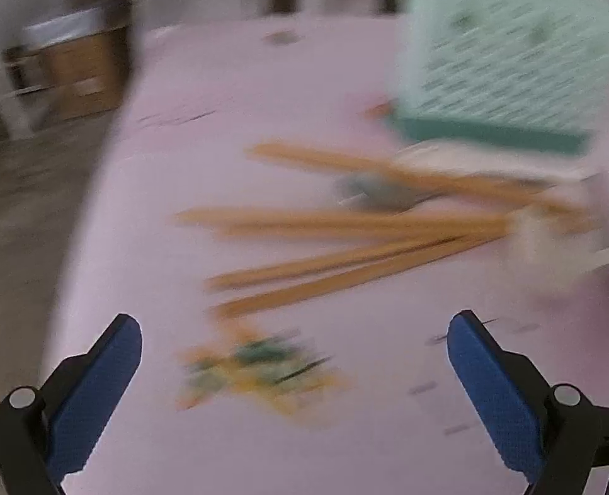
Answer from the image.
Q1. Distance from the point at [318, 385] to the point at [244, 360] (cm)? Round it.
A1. approximately 3 cm

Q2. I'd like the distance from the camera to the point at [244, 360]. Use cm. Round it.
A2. approximately 16 cm

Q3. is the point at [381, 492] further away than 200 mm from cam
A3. no

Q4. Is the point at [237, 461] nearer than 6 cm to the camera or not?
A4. no

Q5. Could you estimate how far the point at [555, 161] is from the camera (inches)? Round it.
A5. approximately 11 in

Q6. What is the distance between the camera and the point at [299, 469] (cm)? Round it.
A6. approximately 13 cm

